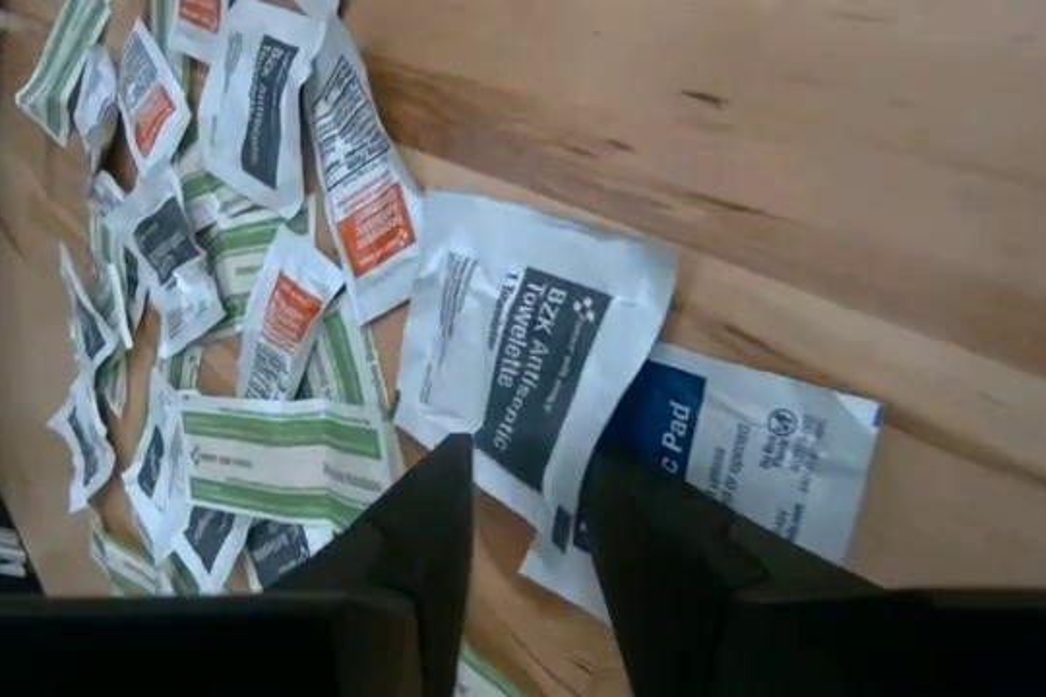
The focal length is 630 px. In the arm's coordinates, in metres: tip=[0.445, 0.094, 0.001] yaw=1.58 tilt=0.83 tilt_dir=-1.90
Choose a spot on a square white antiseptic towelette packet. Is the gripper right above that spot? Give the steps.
Square white antiseptic towelette packet: at (527, 349)
Going straight down, the gripper lands at: (556, 448)
Error right in the image ≈ -0.007 m
Error up in the image ≈ 0.018 m
Image right, in the arm's axes = (cos(yaw), sin(yaw)) = (cos(1.58), sin(1.58)) = (-0.009, 1.000)
Image up, in the arm's axes = (-sin(yaw), cos(yaw)) = (-1.000, -0.009)
Move = error right · image right + error up · image up = -0.007 · (-0.009, 1.000) + 0.018 · (-1.000, -0.009) = (-0.018, -0.007) m
Goal = tip + move = (0.445, 0.094) + (-0.018, -0.007) = (0.427, 0.087) m
Distance to move = √((-0.018)² + (-0.007)²) = 0.019 m
Lined up (within 0.02 m)? 0.019 < 0.02, so yes
